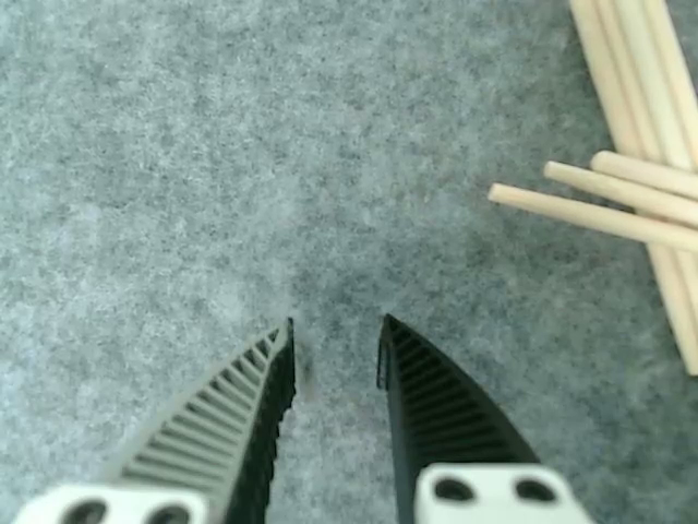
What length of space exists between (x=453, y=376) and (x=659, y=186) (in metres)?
0.077

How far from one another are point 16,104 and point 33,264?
0.048 metres

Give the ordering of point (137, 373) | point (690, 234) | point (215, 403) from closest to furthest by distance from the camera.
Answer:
point (215, 403) → point (690, 234) → point (137, 373)

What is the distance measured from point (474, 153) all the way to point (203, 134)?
77 mm

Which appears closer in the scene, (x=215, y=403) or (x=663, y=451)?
(x=215, y=403)

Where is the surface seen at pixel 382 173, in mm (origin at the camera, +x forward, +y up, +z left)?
(138, 25, -10)

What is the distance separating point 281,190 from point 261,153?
12 mm

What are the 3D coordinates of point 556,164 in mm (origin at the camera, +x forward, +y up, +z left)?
(131, 26, -55)

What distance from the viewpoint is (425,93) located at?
137 mm

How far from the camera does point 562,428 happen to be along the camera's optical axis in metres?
0.136

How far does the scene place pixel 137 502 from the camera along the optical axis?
7.0cm

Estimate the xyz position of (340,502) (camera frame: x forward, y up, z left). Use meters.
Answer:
(0.141, -0.068, 0.002)

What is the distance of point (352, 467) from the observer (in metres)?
0.141

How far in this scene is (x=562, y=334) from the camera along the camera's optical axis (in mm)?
135

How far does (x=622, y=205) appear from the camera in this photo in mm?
133

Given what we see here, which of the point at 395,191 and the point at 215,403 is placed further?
the point at 395,191

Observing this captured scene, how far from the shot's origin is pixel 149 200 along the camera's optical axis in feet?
0.472

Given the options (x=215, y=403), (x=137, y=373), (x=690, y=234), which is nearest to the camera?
(x=215, y=403)

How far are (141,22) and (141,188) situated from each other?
0.048 m

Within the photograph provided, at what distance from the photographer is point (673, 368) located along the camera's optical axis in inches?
5.26

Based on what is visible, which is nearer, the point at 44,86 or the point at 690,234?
the point at 690,234

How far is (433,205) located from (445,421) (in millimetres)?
65

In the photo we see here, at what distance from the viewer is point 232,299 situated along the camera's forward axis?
0.467 ft
